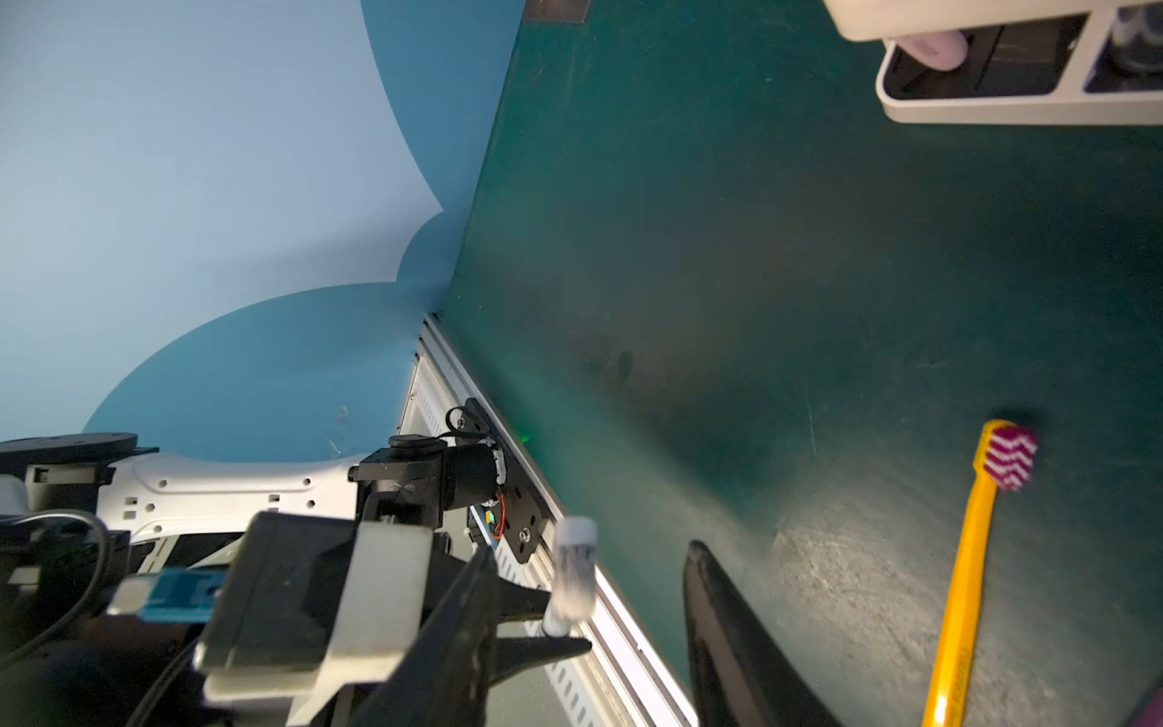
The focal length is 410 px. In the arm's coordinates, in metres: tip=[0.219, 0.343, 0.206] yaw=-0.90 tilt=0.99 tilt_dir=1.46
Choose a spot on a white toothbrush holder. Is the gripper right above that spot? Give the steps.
White toothbrush holder: pixel (1006, 106)
Spot straight below the gripper: (843, 483)
Offset right in the image ≈ 0.083 m
Offset up in the image ≈ 0.160 m
Image right, in the arm's axes = (cos(yaw), sin(yaw)) = (cos(-0.90), sin(-0.90)) = (0.622, -0.783)
Image up, in the arm's axes = (-sin(yaw), cos(yaw)) = (0.783, 0.622)
Move = offset right × image right + offset up × image up = 0.083 × (0.622, -0.783) + 0.160 × (0.783, 0.622) = (0.177, 0.035) m
Goal = tip + move = (0.219, 0.343) + (0.177, 0.035) = (0.396, 0.378) m
Distance to move = √(0.177² + 0.035²) = 0.180 m
Lined up (within 0.02 m)? 0.180 ≥ 0.02, so no
